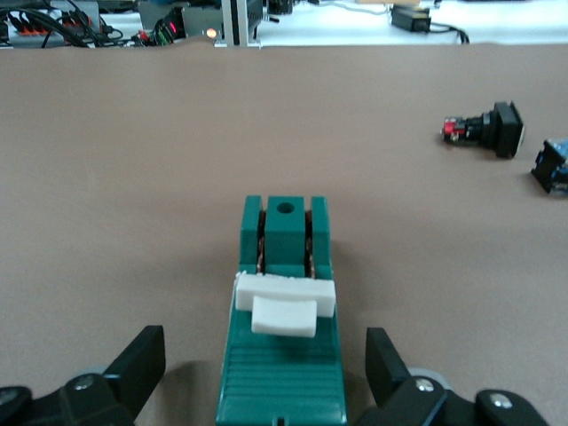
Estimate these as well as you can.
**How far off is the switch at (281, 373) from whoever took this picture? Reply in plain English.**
120 mm.

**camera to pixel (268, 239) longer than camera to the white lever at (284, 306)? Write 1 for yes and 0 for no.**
1

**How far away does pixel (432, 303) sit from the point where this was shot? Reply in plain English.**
Depth: 181 mm.

